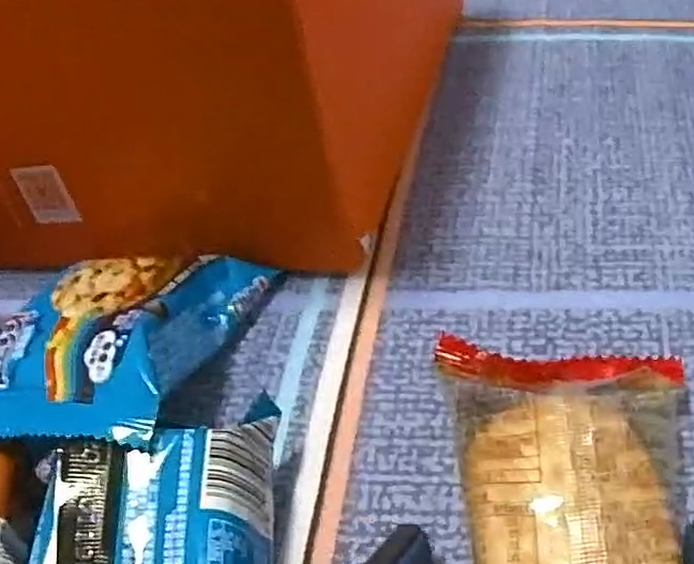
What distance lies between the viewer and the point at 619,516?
13.7cm

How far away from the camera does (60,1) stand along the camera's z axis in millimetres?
186

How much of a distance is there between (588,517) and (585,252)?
9.9cm

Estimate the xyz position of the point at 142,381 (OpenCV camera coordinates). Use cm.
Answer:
(-4.6, 2.1, 17.4)

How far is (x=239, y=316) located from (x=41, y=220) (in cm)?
8.1

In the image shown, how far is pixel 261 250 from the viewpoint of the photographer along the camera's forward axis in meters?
0.23

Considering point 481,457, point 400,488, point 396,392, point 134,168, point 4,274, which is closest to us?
point 481,457

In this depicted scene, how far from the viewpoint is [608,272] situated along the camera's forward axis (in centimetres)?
21.1

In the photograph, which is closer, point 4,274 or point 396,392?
point 396,392

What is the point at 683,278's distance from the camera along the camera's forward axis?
204mm

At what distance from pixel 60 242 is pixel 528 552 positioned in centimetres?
18.5

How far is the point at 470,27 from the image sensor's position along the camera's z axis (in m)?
0.33

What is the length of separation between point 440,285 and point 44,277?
14.0 cm

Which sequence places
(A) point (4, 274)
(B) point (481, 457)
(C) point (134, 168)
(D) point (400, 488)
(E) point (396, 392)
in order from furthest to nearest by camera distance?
(A) point (4, 274) > (C) point (134, 168) > (E) point (396, 392) > (D) point (400, 488) > (B) point (481, 457)

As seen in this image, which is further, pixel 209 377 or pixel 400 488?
pixel 209 377

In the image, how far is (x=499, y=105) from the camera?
11.10 inches

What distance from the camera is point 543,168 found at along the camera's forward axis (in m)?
0.25

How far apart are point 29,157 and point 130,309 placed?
73 mm

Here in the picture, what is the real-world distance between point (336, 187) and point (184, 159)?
4.3cm

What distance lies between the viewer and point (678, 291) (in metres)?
0.20

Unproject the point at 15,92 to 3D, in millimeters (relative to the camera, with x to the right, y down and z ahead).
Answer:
(-97, -54, 211)

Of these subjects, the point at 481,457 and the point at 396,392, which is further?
the point at 396,392

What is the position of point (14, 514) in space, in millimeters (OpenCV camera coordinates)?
(-85, 53, 181)
